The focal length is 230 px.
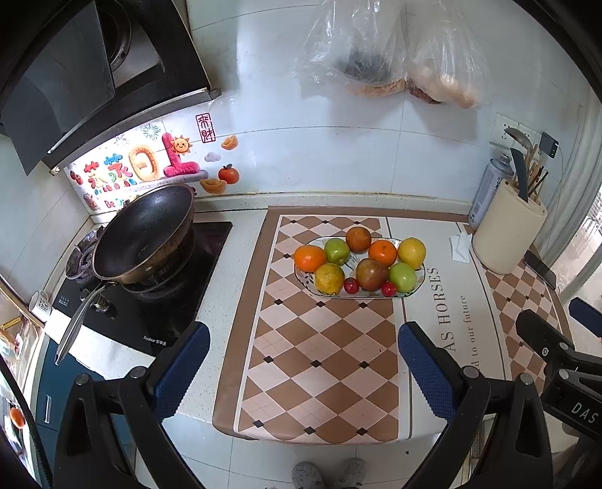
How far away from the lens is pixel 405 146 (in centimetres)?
47.7

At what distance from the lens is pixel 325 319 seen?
420 mm

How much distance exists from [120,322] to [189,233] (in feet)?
0.973

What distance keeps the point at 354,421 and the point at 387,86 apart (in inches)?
23.55

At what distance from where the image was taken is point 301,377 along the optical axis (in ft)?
1.151

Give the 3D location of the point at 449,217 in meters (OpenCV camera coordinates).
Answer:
(0.435, -0.114, 0.581)

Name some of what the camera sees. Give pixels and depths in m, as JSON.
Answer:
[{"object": "wok", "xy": [145, 233], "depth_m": 0.518}, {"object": "oval patterned platter", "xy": [303, 277], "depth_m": 0.464}, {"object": "checked mat", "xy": [324, 361], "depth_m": 0.366}]

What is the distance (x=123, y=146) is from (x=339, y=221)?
702 mm

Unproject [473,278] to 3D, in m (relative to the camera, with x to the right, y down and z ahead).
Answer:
(0.407, 0.055, 0.439)

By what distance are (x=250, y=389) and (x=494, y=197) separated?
66.4 centimetres

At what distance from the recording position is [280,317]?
0.429 meters

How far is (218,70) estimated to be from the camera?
1.182 ft

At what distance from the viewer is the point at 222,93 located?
1.332ft

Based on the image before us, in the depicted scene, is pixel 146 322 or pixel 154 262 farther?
pixel 146 322

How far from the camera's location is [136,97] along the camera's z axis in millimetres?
312

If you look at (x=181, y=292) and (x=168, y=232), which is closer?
(x=181, y=292)

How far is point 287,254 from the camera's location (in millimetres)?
530

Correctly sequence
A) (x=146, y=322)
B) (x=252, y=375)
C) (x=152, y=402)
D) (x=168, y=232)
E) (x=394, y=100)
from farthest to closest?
(x=168, y=232), (x=146, y=322), (x=394, y=100), (x=252, y=375), (x=152, y=402)
